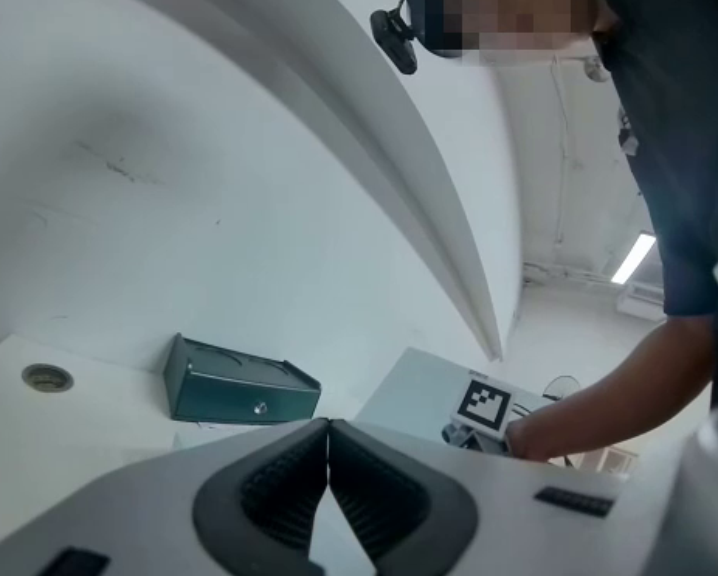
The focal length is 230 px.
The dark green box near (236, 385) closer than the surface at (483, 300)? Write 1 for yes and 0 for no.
1
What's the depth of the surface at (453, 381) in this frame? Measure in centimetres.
43.4 cm.
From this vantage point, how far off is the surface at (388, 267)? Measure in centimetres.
75.5 cm.
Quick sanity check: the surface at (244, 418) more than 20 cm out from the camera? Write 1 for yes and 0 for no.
1
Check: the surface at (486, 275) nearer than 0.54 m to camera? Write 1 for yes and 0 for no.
0
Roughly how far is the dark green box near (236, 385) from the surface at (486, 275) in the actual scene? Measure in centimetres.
125.8 cm.
